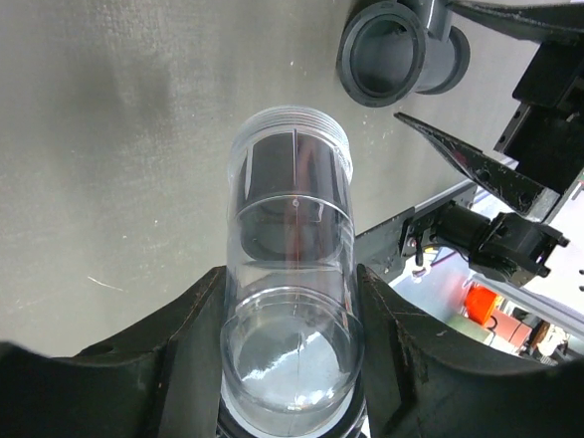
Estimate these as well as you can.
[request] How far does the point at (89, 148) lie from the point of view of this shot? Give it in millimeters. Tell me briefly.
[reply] The distance between the lens and the point at (89, 148) is 204mm.
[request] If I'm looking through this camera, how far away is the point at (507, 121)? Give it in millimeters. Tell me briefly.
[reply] The point at (507, 121) appears at a camera distance of 619mm.
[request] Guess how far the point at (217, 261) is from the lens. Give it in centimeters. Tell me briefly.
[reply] Relative to the camera, the point at (217, 261) sits at a depth of 31cm.
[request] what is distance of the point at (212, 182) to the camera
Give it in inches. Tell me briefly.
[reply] From where the picture was taken, the point at (212, 182) is about 11in away.
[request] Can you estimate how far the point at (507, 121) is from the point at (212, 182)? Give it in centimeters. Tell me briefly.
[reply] Between the point at (212, 182) and the point at (507, 121), the distance is 55cm.
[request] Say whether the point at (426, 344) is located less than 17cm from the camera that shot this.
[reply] yes
